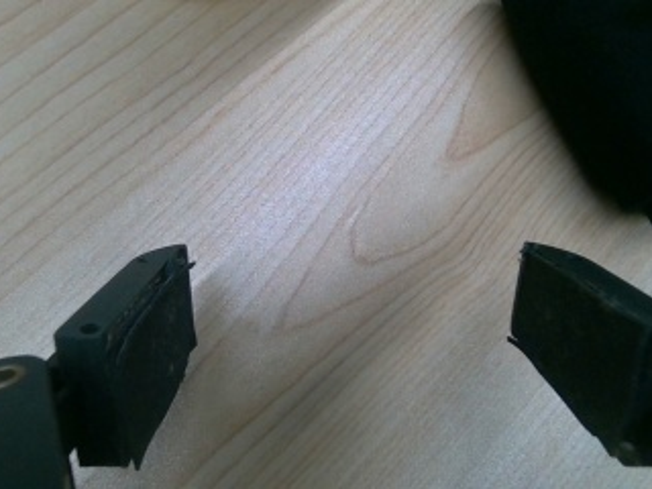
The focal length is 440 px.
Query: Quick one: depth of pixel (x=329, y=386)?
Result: 4.6 inches or so.
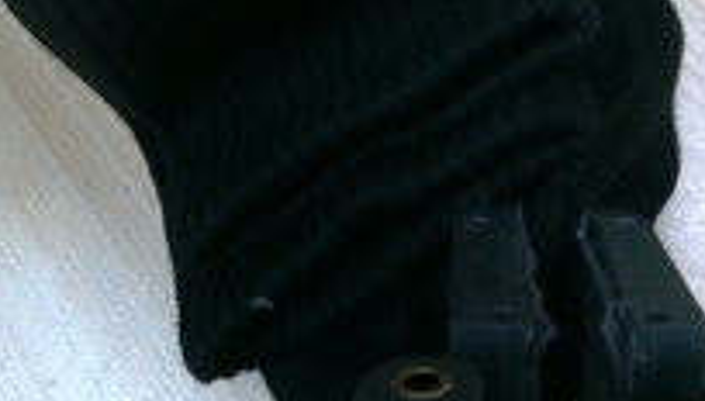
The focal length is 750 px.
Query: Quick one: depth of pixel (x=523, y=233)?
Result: 3.3 inches or so.
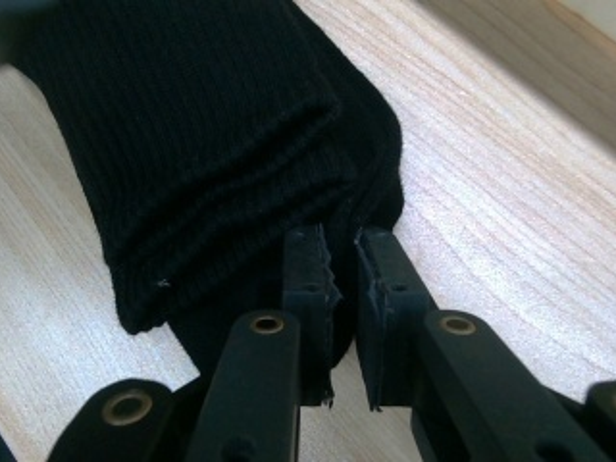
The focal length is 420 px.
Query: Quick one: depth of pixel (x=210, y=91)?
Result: 4.1 inches or so.
